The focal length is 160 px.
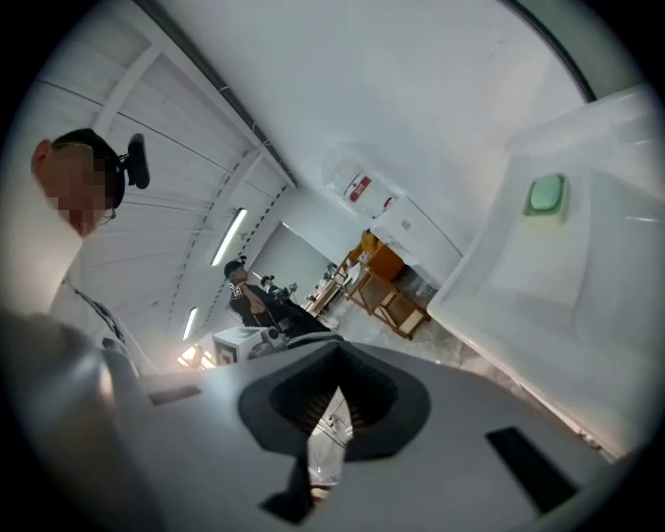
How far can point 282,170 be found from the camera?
2.854 meters

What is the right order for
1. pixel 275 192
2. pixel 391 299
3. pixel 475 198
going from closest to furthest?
pixel 475 198, pixel 391 299, pixel 275 192

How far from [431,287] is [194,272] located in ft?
12.901

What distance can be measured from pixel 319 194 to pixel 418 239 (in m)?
3.045

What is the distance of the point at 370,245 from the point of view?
8.546 feet

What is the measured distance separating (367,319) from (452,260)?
1419 mm

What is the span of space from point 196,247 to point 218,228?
53.3cm

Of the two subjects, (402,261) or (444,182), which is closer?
(444,182)

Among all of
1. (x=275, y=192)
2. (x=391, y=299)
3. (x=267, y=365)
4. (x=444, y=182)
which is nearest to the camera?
(x=267, y=365)

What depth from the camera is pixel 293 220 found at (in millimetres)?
3882

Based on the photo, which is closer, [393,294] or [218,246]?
[393,294]

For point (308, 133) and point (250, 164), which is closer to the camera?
point (308, 133)

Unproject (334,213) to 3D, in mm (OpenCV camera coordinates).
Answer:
(-111, -1286, 3767)

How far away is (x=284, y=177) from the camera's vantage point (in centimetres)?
315.5

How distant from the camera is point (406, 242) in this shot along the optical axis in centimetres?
101.4

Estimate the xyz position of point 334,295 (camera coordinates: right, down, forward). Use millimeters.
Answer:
(-103, 694, 3557)

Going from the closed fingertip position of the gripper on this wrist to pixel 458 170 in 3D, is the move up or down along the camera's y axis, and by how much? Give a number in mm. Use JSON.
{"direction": "up", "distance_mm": 435}

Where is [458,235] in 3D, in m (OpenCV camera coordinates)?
(0.795, -0.200, 0.883)

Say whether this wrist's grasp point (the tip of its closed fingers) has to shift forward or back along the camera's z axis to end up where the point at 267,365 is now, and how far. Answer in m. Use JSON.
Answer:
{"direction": "back", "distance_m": 0.037}

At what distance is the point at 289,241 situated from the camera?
4011mm

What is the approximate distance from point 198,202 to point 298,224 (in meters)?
2.354

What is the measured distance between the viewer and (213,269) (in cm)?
311.2

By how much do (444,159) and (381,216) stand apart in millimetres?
593

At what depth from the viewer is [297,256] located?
403.9cm

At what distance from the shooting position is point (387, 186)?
103.5cm

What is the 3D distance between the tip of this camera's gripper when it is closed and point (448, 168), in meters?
0.777

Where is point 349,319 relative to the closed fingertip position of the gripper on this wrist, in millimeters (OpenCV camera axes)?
(198, 883, 2521)
